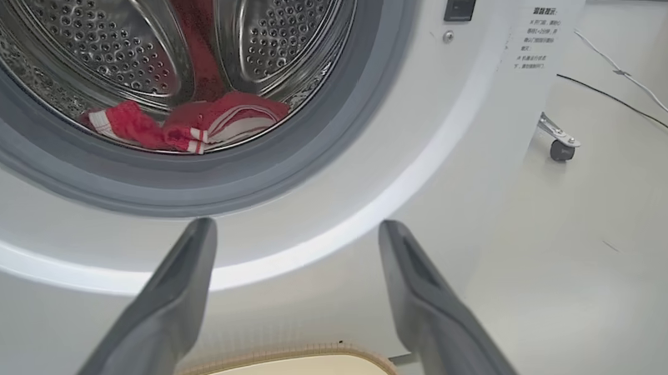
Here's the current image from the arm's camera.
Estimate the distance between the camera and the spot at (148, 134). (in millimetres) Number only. 346
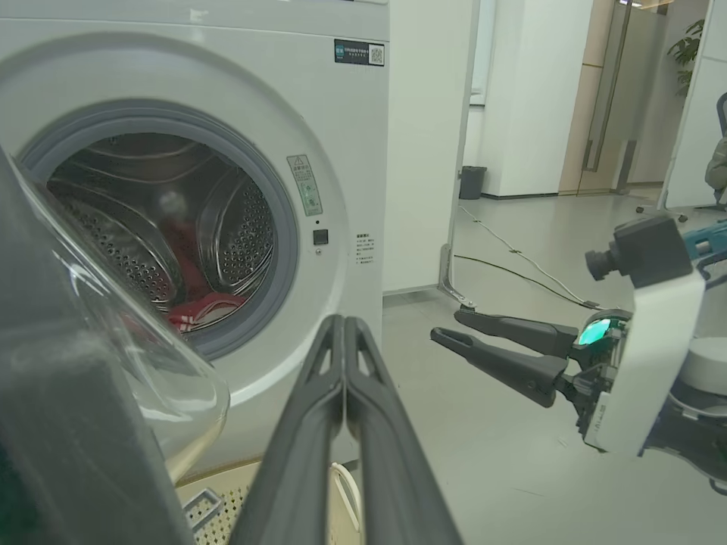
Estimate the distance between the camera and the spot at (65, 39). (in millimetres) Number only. 324
